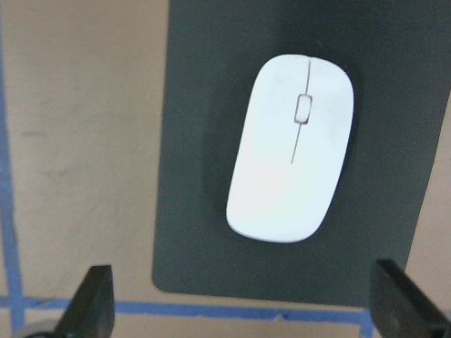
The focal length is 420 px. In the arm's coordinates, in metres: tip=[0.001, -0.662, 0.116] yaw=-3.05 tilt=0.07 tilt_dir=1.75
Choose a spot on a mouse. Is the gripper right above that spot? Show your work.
Mouse: pixel (300, 112)
Spot straight below the gripper: (225, 177)
Offset right in the picture ≈ 0.041 m
Offset up in the picture ≈ 0.044 m
Picture right, in the arm's axes = (cos(yaw), sin(yaw)) = (cos(-3.05), sin(-3.05)) = (-0.996, -0.091)
Picture up, in the arm's axes = (-sin(yaw), cos(yaw)) = (0.091, -0.996)
Move = offset right × picture right + offset up × picture up = 0.041 × (-0.996, -0.091) + 0.044 × (0.091, -0.996) = (-0.037, -0.048) m
Goal = tip + move = (0.001, -0.662) + (-0.037, -0.048) = (-0.036, -0.710) m
Length of the move = √((-0.037)² + (-0.048)²) = 0.061 m
Lined up (within 0.02 m)? 0.061 ≥ 0.02, so no
